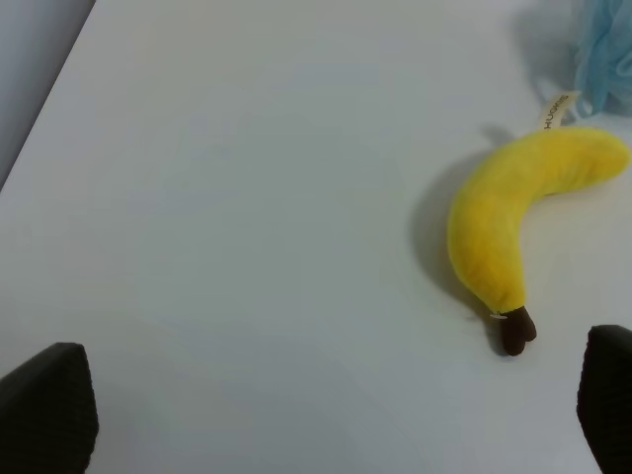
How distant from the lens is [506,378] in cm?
37.5

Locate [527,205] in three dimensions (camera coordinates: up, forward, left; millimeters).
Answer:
(22, 405, -140)

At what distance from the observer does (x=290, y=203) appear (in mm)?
440

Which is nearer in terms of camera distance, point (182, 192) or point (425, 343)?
point (425, 343)

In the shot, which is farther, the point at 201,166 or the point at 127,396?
the point at 201,166

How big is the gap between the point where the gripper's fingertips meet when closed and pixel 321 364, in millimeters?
262

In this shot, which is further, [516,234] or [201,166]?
[201,166]

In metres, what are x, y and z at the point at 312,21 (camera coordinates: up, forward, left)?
(0.196, 0.546, 0.006)

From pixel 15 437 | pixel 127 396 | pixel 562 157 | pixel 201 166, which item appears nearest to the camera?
pixel 15 437

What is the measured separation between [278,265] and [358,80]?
0.189 m

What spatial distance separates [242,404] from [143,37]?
33.9 centimetres

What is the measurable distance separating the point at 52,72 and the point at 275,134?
0.723 feet

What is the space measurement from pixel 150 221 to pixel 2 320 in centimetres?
11.2

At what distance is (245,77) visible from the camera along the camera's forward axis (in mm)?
507

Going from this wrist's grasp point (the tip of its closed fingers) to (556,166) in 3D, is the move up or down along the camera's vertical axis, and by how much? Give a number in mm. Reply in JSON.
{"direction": "up", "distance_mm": 76}

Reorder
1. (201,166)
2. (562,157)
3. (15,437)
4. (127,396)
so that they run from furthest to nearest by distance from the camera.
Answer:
(201,166) → (562,157) → (127,396) → (15,437)

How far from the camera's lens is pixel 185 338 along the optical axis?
1.259ft

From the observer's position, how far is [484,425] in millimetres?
360

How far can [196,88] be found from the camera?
49.9 cm

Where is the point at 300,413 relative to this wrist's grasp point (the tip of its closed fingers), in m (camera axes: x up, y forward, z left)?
(-0.077, 0.241, 0.015)

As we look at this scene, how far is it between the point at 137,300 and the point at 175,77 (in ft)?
0.676

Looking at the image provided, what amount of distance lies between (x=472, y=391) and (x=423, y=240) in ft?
0.361

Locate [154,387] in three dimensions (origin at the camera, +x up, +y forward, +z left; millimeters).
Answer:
(-90, 367, 99)

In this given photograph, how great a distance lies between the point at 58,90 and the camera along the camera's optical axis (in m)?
0.495

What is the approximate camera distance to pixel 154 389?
36.6cm

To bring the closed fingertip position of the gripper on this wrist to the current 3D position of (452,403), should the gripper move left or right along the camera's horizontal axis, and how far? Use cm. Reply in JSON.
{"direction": "right", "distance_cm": 7.7}

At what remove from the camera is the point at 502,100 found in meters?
0.500
